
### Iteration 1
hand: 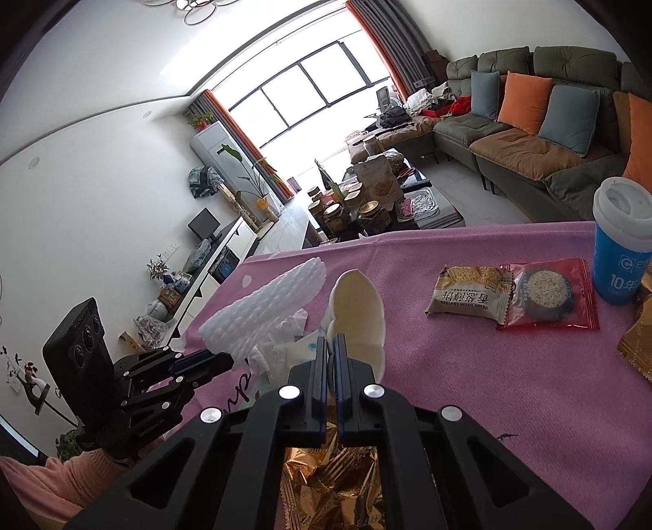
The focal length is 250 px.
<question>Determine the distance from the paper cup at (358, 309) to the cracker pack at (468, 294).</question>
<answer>approximately 0.08 m</answer>
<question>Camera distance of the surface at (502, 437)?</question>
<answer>approximately 0.09 m</answer>

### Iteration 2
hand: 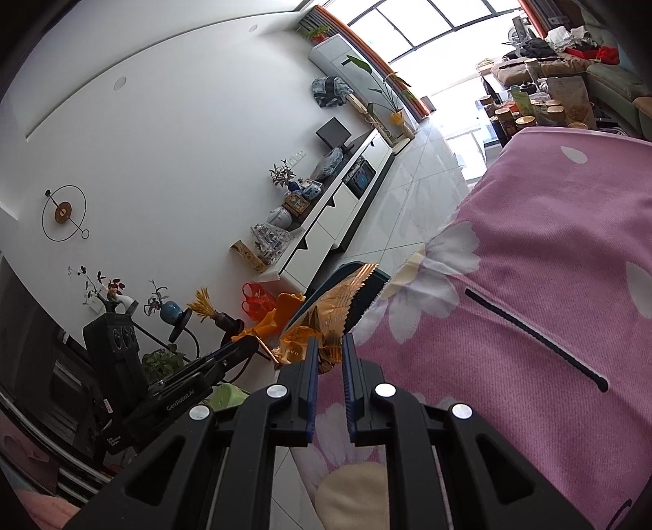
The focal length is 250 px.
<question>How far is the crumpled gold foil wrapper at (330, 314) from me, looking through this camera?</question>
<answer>approximately 0.14 m</answer>
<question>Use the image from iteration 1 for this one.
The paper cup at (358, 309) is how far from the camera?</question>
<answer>approximately 0.15 m</answer>

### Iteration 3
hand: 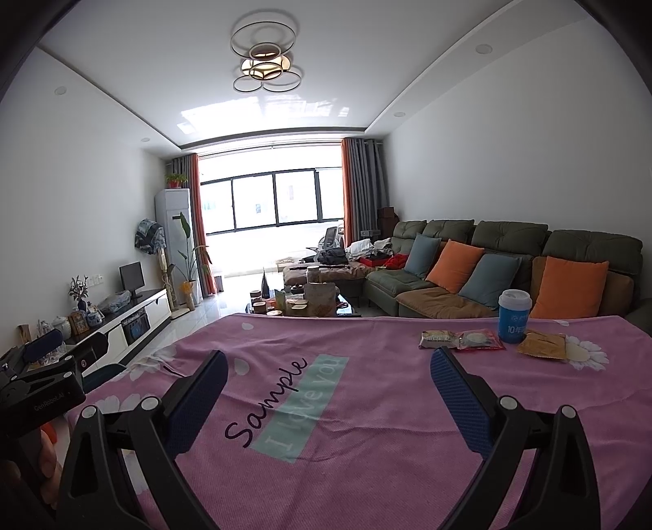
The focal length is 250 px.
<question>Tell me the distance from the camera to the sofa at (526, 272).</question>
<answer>approximately 1.11 m</answer>
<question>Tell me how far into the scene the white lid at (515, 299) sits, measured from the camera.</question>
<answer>approximately 0.30 m</answer>
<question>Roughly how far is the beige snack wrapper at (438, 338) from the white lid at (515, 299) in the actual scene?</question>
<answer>approximately 0.14 m</answer>
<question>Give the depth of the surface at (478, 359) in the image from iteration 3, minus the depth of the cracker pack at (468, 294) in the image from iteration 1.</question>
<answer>0.13 m</answer>
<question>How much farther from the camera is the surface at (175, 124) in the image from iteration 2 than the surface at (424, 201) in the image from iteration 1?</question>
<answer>0.56 m</answer>
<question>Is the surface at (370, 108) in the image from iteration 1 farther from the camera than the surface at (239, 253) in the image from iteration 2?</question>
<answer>yep</answer>
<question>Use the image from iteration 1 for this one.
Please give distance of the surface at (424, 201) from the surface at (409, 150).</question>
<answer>approximately 1.39 m</answer>
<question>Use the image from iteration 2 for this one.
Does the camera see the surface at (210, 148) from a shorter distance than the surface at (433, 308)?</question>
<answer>nope</answer>
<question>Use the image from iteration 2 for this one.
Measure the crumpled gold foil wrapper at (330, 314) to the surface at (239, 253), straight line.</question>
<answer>approximately 1.74 m</answer>
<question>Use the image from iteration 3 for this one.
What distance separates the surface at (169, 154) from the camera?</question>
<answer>approximately 2.85 m</answer>
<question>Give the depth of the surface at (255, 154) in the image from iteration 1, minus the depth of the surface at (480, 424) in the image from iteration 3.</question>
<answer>3.12 m</answer>
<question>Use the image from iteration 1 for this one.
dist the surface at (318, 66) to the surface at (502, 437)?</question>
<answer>approximately 5.21 m</answer>
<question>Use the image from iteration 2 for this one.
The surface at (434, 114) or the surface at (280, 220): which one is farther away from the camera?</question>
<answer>the surface at (434, 114)</answer>
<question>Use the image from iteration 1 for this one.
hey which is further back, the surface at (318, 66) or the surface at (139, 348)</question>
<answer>the surface at (318, 66)</answer>
